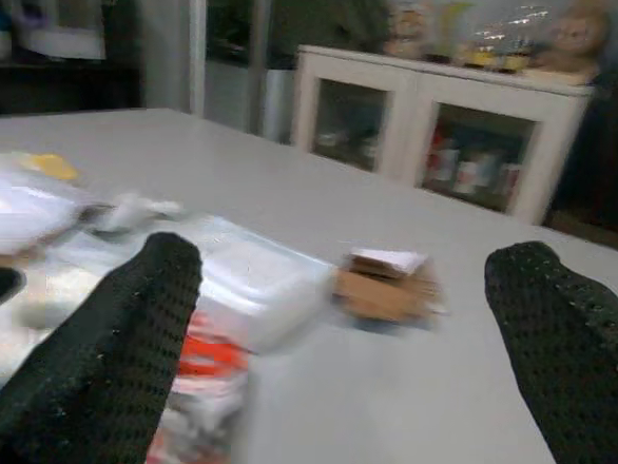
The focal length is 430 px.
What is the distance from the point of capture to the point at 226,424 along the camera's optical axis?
0.238 m

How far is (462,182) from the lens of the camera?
1.052 m

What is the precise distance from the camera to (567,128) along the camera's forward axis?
85.2 cm

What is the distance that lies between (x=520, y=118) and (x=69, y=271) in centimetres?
94.3

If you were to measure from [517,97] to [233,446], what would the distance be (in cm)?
91.7

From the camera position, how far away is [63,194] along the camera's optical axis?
1.331 feet

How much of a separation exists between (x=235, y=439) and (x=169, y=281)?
0.189 metres

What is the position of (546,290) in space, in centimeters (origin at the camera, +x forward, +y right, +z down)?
(7.9, 4.4, 1.1)

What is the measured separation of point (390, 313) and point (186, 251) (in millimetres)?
274

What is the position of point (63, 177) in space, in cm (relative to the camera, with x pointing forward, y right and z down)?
(49.2, -28.6, -6.3)

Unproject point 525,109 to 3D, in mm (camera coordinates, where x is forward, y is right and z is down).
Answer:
(893, 465, -264)

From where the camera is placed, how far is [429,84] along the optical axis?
3.237 ft

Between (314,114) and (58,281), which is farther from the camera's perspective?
(314,114)

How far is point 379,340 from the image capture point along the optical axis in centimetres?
33.3

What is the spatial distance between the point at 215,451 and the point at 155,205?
30.9cm

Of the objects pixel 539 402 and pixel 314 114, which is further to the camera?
pixel 314 114

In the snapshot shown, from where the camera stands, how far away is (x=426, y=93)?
0.995 metres

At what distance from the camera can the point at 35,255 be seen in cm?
37.7

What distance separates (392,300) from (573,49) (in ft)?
3.321

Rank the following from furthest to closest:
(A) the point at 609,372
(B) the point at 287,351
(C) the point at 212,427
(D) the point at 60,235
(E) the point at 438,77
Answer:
(E) the point at 438,77 > (D) the point at 60,235 > (B) the point at 287,351 > (C) the point at 212,427 > (A) the point at 609,372

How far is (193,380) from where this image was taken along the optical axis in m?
0.270

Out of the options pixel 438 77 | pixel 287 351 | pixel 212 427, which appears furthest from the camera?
pixel 438 77
